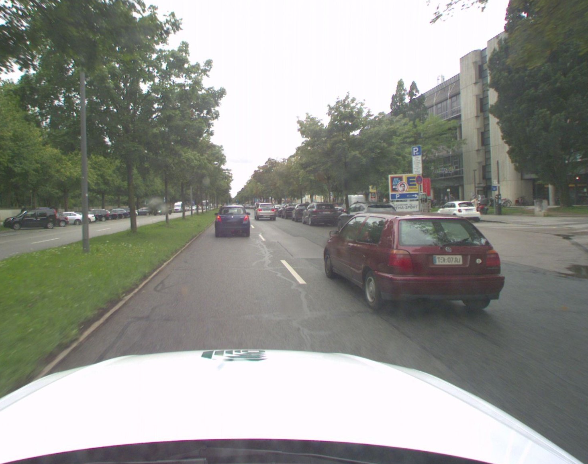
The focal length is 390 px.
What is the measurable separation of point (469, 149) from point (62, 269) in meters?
57.4

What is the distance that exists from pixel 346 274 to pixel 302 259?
3830mm

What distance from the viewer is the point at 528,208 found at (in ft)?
132

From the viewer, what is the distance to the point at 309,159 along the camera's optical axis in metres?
26.1

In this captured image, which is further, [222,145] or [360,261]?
[222,145]

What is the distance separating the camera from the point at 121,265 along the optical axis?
7.79 metres

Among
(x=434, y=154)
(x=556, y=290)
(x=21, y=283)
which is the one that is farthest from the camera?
(x=434, y=154)

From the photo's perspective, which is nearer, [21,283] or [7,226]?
[21,283]

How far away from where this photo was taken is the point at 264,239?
16691 millimetres

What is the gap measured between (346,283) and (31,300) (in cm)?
544

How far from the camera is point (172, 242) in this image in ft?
44.2

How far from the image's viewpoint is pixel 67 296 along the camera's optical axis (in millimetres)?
5122

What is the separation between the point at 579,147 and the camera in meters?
33.8

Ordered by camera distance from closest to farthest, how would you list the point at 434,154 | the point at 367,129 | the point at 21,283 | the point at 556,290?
1. the point at 21,283
2. the point at 556,290
3. the point at 367,129
4. the point at 434,154

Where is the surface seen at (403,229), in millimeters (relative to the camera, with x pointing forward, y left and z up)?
(5934, -1483, 52)

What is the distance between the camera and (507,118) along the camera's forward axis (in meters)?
32.4

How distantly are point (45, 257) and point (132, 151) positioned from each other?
5.28 meters

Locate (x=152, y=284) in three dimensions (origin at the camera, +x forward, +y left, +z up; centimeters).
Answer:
(721, 275, -101)

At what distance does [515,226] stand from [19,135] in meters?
34.7

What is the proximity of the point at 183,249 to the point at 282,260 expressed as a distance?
3750 millimetres

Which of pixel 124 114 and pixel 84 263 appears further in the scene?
pixel 124 114

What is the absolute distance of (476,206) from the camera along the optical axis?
35.2 meters

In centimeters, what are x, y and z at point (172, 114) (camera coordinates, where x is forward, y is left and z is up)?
(1227, 411, 388)
